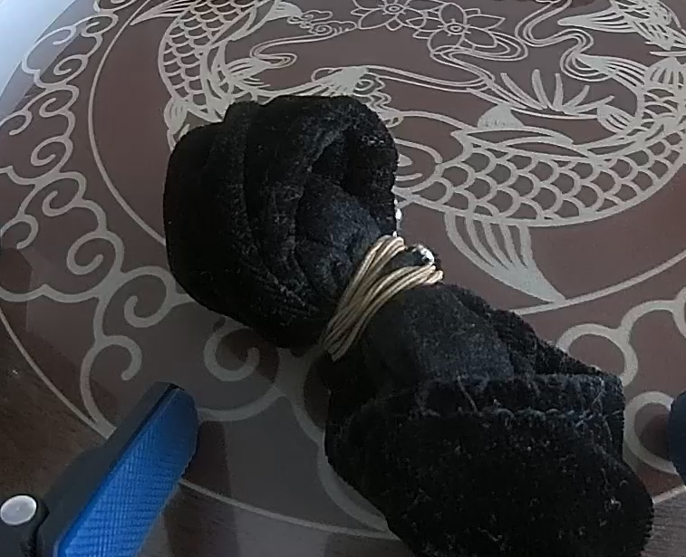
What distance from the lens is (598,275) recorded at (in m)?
0.128

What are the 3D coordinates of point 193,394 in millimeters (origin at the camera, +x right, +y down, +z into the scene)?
(-35, 27, 126)

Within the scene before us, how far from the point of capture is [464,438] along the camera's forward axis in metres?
0.079

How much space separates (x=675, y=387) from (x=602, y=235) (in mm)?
45

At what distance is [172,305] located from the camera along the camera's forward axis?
0.139m

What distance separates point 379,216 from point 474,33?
11.1 cm

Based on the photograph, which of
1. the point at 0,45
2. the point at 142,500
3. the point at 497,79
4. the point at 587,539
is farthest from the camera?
the point at 0,45

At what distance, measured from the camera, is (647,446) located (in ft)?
0.343

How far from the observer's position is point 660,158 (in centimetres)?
14.4

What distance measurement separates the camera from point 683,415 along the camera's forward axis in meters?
0.096

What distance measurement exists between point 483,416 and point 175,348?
82mm

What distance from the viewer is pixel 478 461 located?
7.8 centimetres

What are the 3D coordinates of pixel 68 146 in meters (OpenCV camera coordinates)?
(-0.100, -0.044, 0.179)

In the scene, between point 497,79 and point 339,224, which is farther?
point 497,79

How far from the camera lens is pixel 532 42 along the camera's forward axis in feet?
0.585

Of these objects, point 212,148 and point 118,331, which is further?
point 118,331

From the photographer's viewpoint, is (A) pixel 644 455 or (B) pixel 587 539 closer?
(B) pixel 587 539

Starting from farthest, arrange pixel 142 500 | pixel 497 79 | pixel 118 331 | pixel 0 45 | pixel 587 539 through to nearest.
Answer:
pixel 0 45
pixel 497 79
pixel 118 331
pixel 142 500
pixel 587 539

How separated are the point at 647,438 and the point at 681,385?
0.016m

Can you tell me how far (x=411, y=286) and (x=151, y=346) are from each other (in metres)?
0.070

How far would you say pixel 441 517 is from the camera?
7.7 centimetres

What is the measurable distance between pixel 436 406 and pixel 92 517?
2.25 inches

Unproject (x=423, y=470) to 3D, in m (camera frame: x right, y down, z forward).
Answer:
(0.011, 0.029, 0.080)
